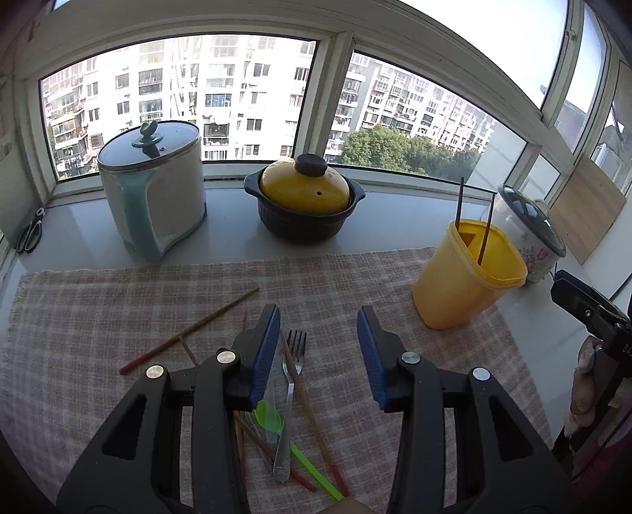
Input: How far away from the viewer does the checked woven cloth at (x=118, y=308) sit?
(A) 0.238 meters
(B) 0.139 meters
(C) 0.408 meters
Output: A
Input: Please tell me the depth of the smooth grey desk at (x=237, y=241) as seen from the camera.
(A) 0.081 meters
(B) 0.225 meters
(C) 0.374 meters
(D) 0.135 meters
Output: C
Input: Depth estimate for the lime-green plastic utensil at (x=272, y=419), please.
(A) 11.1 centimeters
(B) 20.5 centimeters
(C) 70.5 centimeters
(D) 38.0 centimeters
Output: B
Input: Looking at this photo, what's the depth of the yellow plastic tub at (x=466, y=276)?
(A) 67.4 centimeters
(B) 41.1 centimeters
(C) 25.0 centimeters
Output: C
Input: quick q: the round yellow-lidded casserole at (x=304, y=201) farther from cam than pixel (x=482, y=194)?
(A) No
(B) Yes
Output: A
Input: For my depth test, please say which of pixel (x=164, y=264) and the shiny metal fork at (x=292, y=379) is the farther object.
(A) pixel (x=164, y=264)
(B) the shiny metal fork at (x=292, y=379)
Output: A
